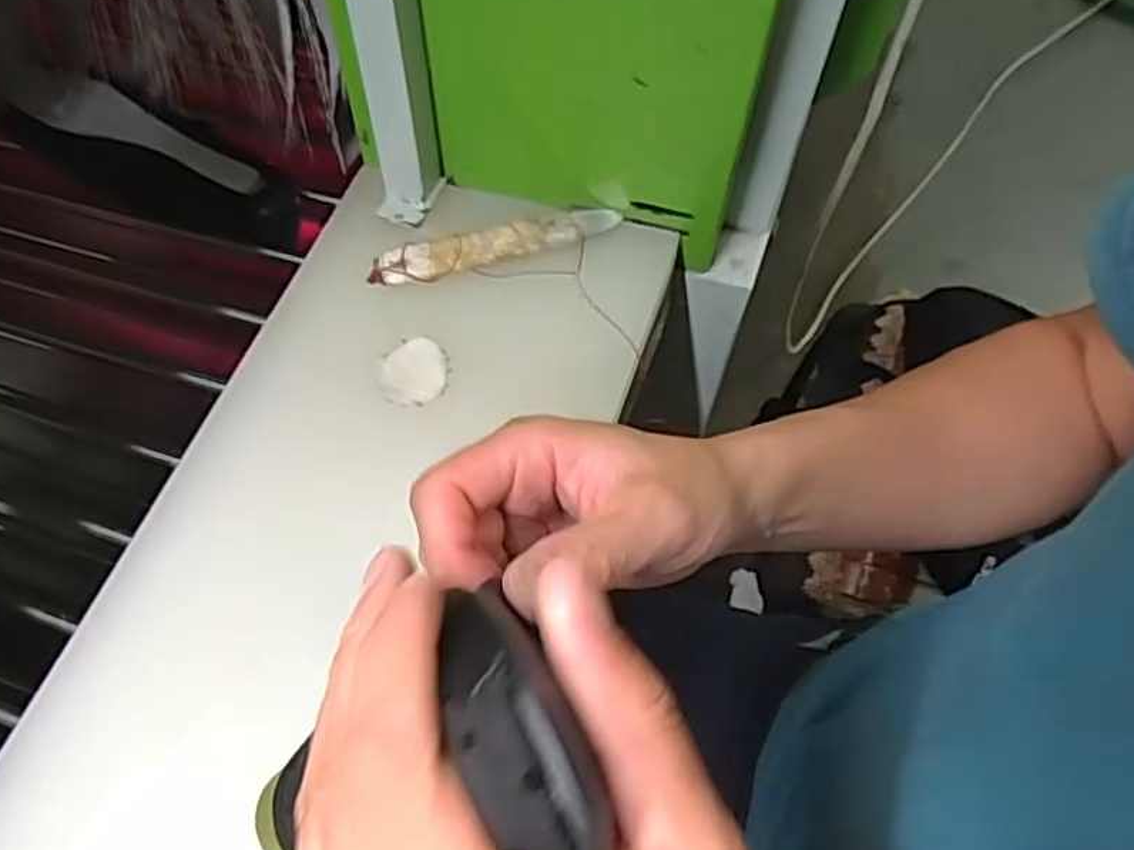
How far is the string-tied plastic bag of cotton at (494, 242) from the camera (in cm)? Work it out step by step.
Edges: (369, 273), (623, 220)
True size ≈ 17.3 cm
Size in the image = √((623 − 369)² + (273 − 220)²) = 259 px
Focal length ≈ 820 px
Distance = focal length × true size / size in the image = 820 × 17.3 / 259 = 54.8 cm
